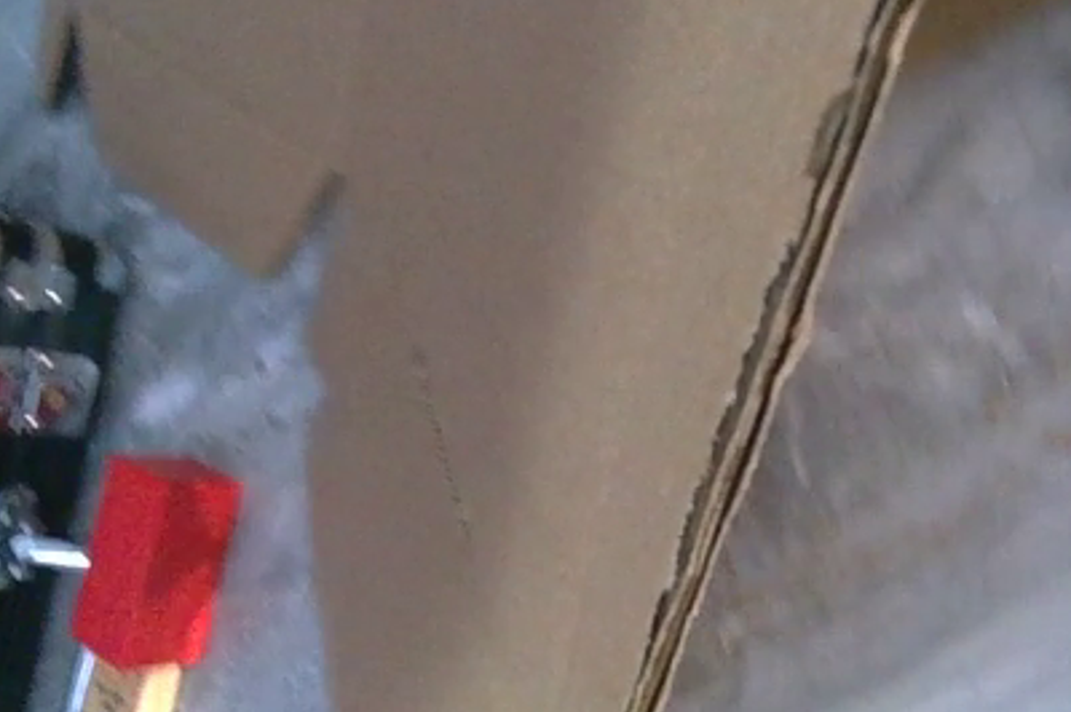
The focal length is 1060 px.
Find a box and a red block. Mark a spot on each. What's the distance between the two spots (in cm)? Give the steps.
Box: pixel (568, 30), depth ≈ 25.2 cm
Red block: pixel (170, 509), depth ≈ 31.2 cm
Gap across the image ≈ 16.9 cm
Depth gap = 31.2 − 25.2 = 6.0 cm
Total distance = √(gap across the image² + depth gap²) = √(16.9² + 6.0²) = 17.9 cm
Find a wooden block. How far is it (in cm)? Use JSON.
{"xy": [129, 705], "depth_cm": 33.1}
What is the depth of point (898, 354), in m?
0.221
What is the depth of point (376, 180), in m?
0.298
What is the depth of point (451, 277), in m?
0.280
